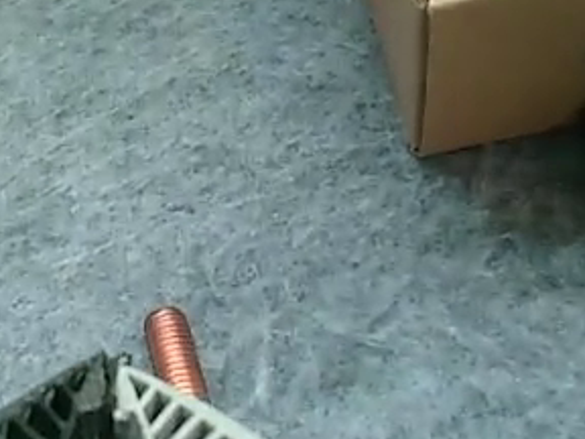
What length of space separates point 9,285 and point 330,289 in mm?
76

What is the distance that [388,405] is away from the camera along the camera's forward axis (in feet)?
0.625

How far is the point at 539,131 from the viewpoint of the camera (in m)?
0.218

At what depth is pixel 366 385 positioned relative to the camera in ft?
0.634

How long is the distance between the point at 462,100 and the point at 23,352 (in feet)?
0.367

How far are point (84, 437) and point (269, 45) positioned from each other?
0.147 meters

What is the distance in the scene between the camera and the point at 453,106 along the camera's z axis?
203 mm

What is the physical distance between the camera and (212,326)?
20.3 centimetres

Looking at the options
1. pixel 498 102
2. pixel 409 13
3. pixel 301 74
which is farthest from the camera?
pixel 301 74

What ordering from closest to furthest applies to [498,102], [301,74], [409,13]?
1. [409,13]
2. [498,102]
3. [301,74]

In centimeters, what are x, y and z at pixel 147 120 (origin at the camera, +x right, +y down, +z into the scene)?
(-3.7, -2.5, 23.3)

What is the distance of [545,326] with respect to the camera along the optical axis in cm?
19.7

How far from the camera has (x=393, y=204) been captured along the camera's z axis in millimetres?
214

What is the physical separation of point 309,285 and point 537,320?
0.155 ft

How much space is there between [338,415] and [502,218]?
0.058 meters

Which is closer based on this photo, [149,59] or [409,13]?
[409,13]

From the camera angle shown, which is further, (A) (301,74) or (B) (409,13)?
(A) (301,74)

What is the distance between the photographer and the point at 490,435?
7.32 inches

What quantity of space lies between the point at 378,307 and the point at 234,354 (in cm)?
3.3

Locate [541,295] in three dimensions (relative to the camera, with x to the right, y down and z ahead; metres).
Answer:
(0.051, 0.016, 0.200)

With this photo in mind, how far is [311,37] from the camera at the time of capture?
24.1cm

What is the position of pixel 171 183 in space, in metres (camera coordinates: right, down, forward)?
(-0.029, -0.009, 0.223)

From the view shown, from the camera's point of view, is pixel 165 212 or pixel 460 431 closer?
pixel 460 431
